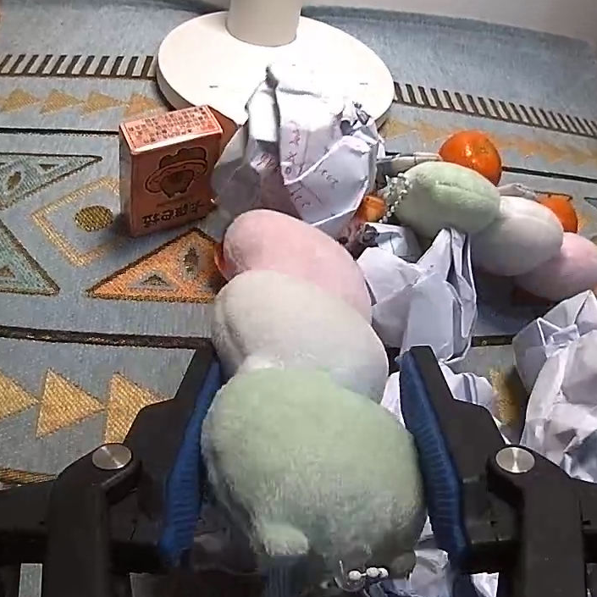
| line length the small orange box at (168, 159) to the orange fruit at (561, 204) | 21 cm |
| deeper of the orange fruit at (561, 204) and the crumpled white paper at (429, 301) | The orange fruit |
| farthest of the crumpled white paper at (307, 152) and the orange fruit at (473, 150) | The orange fruit |
